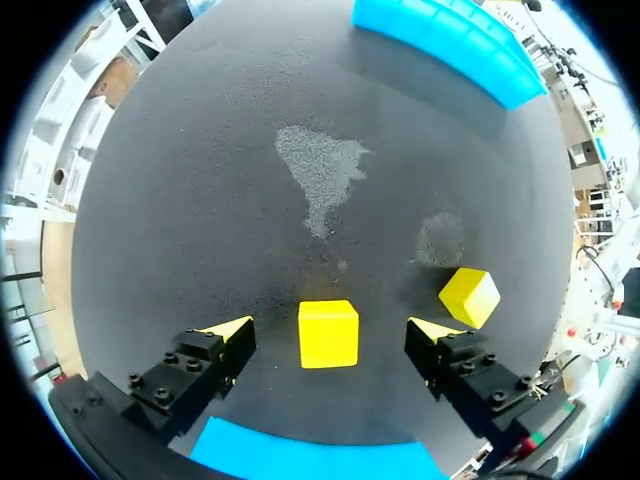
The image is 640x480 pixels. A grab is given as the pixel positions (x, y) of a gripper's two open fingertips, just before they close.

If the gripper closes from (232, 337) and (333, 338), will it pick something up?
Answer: No

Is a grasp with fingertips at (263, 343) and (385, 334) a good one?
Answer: Yes

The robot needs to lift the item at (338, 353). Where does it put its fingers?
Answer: [[281, 328], [367, 325]]

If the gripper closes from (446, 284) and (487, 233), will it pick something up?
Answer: No

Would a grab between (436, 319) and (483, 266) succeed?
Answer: Yes

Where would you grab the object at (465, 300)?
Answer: [[441, 322], [482, 270]]

